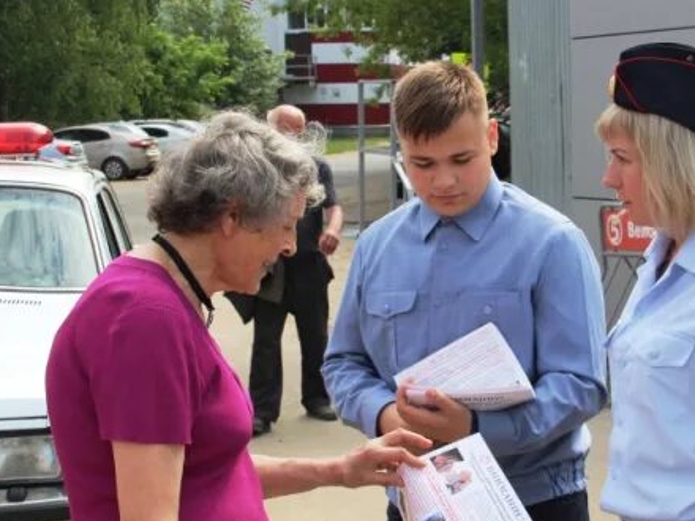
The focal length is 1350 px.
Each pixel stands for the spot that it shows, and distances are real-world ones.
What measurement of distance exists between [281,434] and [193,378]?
19.8ft

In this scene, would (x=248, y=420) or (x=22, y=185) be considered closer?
(x=248, y=420)

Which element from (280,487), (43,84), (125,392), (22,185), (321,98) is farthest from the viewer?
(321,98)

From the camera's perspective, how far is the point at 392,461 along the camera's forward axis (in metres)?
2.80

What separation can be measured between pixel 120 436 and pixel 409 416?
0.84m

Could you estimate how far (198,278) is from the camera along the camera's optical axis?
241 centimetres

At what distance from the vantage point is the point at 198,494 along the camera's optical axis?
7.73ft

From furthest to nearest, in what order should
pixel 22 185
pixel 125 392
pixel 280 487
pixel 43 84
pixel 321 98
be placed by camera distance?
pixel 321 98, pixel 43 84, pixel 22 185, pixel 280 487, pixel 125 392

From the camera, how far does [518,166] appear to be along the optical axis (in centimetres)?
1162

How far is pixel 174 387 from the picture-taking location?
2.21 metres

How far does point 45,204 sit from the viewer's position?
245 inches

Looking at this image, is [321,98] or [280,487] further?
[321,98]

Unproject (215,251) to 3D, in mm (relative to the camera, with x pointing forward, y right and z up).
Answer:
(2425, -234, 15)

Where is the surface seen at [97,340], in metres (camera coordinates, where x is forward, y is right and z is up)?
(2.24, -0.41, -0.13)

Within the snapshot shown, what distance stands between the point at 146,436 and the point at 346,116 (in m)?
75.3

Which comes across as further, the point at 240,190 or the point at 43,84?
the point at 43,84

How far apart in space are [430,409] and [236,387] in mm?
548

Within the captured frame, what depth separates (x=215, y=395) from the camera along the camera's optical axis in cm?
235

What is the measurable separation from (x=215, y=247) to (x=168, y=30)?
65.0 metres

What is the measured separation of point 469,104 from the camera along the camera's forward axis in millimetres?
2944

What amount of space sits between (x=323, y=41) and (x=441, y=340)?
7522 cm

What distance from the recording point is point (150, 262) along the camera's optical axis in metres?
2.38

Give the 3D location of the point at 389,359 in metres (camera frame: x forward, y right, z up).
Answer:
(3.13, 0.10, -0.23)
